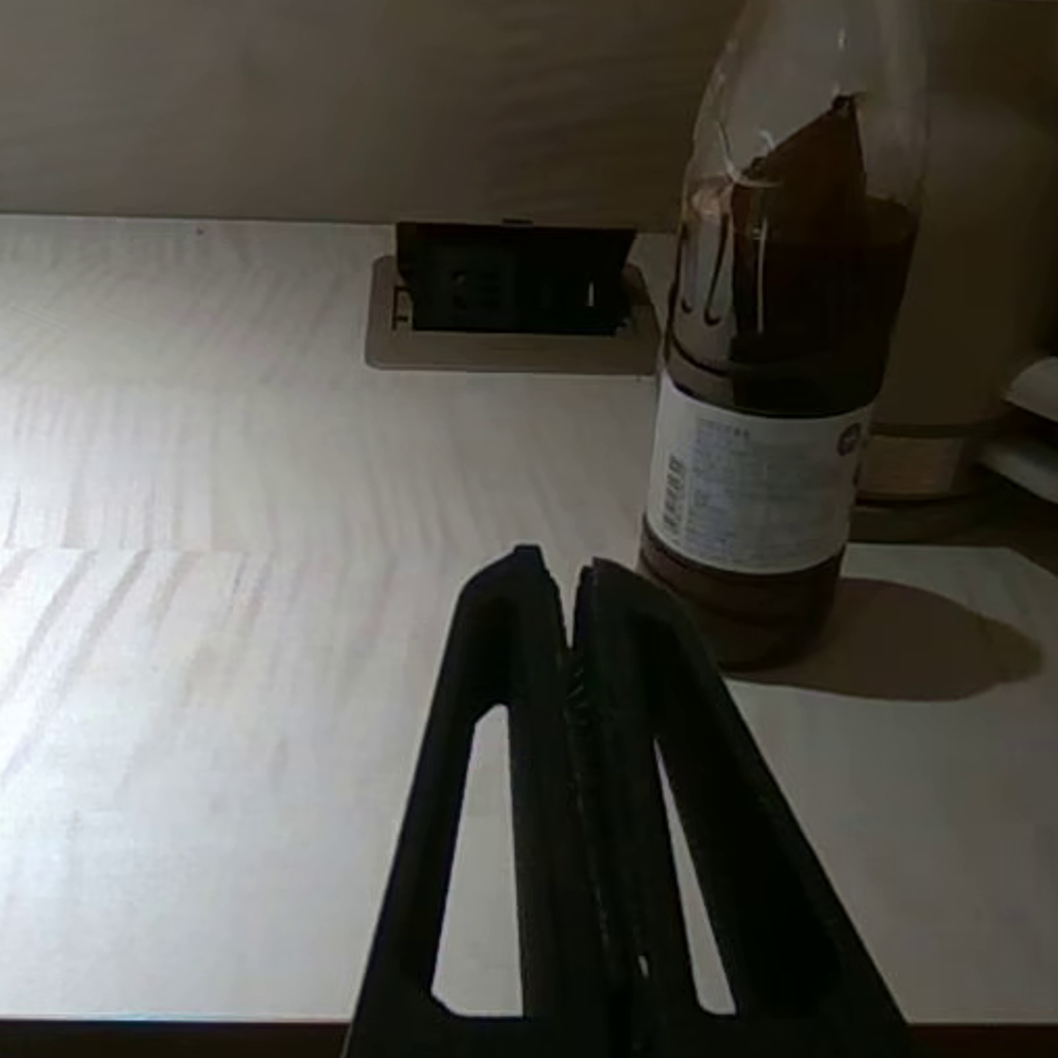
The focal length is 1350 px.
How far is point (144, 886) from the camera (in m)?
0.354
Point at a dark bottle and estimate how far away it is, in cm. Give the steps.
Location: (804, 163)
Edge pixels: (676, 268), (895, 308)
Size in the image = sqrt((895 - 676)**2 + (308 - 268)**2) = 223 px
True size ~ 6.0 cm
Distance from the camera = focal length * true size / size in the image = 1350 * 6.0 / 223 = 36.3 cm
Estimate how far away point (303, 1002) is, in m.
0.329
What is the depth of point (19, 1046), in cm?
32.5
